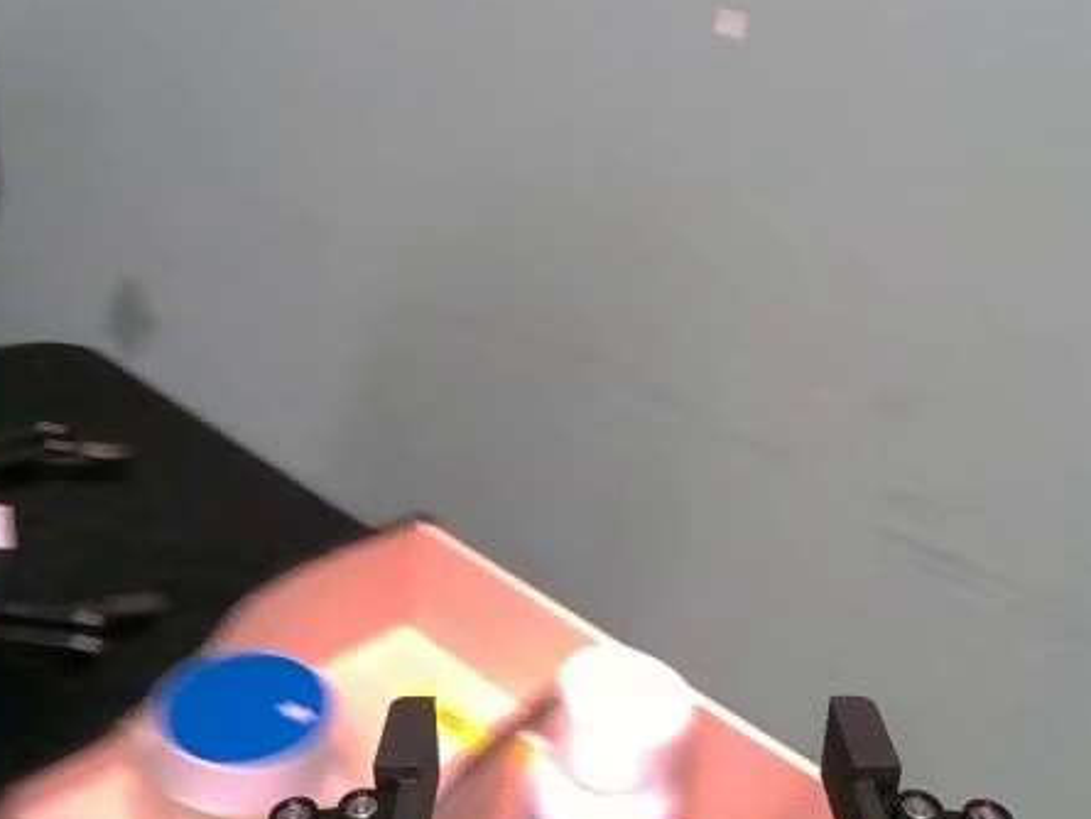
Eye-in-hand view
To grasp the blue lid near column 253, row 704, what opening width is needed?
It measures about 5 cm.

To grasp the white cap near column 628, row 702, what opening width is needed?
It measures about 3 cm.

depth of the white cap near column 628, row 702
Depth: 26 cm.

